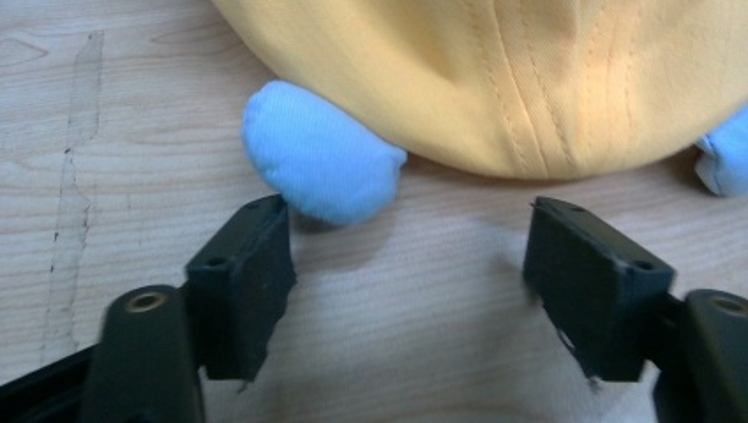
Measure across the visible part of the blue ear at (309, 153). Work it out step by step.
Physical size ≈ 4.1 cm
Edges: (246, 112), (386, 203)
Size in pixels = √((386 − 246)² + (203 − 112)²) = 167 px
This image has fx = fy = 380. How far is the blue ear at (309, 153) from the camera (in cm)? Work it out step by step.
Depth = focal length × physical size ÷ size in pixels = 380 × 4.1 ÷ 167 = 9.3 cm
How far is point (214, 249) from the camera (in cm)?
6.8
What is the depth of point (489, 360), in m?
0.094
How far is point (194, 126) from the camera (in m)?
0.127
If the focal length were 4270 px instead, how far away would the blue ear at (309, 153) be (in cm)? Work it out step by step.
Depth = focal length × physical size ÷ size in pixels = 4270 × 4.1 ÷ 167 = 104.8 cm
